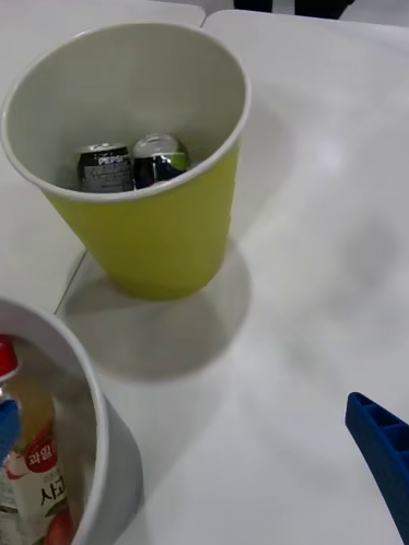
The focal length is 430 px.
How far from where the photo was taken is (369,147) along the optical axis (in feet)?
1.97

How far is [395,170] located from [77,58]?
41.5cm

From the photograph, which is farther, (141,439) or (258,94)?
(258,94)

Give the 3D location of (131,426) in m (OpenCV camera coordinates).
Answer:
(-0.077, 0.162, 0.443)

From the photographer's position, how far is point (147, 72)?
1.421 ft

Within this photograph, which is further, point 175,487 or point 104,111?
point 104,111

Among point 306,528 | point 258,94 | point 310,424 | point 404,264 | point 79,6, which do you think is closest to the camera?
point 306,528

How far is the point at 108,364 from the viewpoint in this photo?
0.48 meters

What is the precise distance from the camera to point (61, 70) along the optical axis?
1.317 feet

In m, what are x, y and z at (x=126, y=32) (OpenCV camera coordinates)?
(-0.073, -0.224, 0.404)

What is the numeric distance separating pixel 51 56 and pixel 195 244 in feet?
0.70

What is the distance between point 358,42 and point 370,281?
1.427 ft

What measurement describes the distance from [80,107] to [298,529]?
0.46m

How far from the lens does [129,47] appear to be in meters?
0.41

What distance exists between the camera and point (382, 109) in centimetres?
63.3

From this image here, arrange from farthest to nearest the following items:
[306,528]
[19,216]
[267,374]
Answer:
1. [19,216]
2. [267,374]
3. [306,528]

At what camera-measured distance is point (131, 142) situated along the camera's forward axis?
1.590 ft

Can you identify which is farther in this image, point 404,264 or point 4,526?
point 404,264

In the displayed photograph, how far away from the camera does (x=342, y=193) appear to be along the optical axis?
566 mm

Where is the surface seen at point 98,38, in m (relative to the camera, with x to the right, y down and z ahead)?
(-0.098, -0.218, 0.402)

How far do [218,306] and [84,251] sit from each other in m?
0.19

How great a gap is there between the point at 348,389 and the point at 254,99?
44.6cm

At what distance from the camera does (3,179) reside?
0.62 metres
